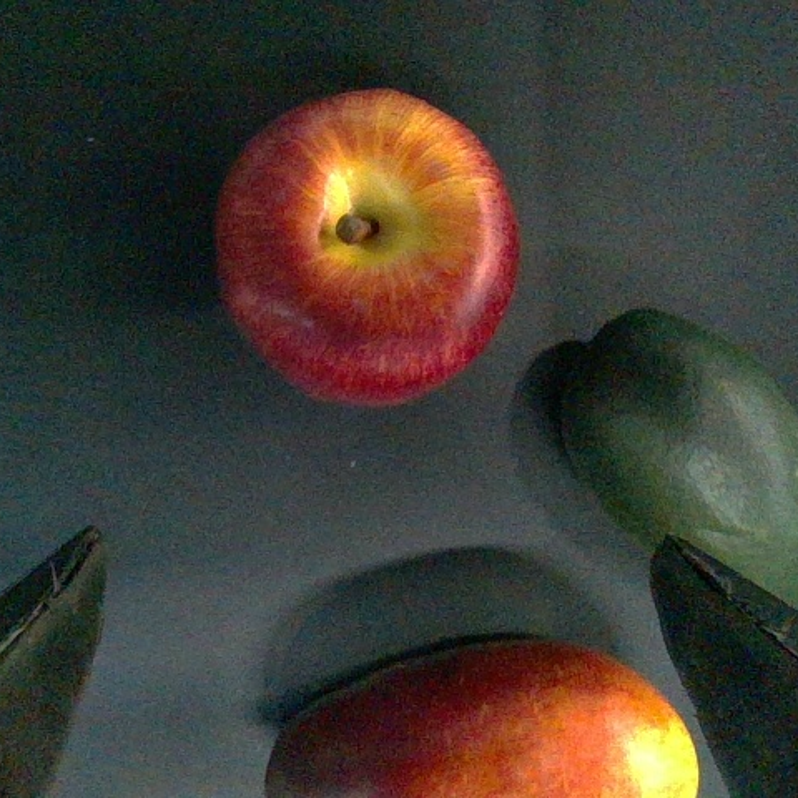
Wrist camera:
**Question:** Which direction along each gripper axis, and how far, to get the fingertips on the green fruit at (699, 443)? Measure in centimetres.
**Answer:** Right by 9.1 cm, down by 2.6 cm, forward by 7.1 cm.

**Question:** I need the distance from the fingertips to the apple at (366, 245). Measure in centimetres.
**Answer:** About 8.2 cm.

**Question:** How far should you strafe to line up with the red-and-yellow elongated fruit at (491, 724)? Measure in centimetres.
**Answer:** Right by 3.6 cm.

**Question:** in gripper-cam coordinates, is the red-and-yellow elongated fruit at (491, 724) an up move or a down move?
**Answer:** Down.

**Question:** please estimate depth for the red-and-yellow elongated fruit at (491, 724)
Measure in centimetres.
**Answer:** About 17.5 cm.

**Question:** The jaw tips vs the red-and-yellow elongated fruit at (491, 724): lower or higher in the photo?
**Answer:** Higher.

